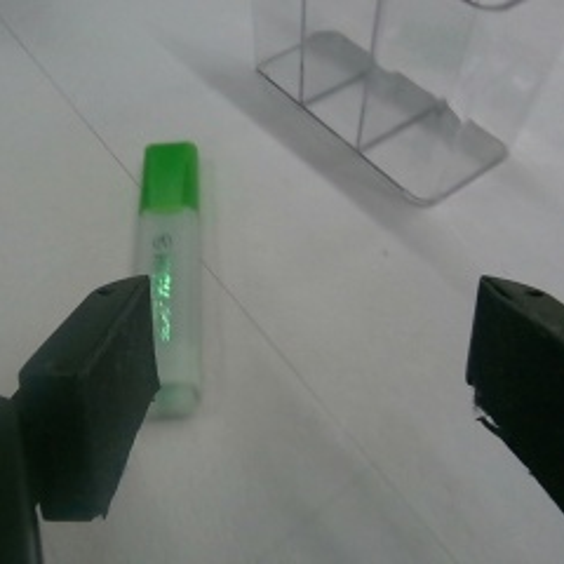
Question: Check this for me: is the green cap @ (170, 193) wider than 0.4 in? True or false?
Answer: true

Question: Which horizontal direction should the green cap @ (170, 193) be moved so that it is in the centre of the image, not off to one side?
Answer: right

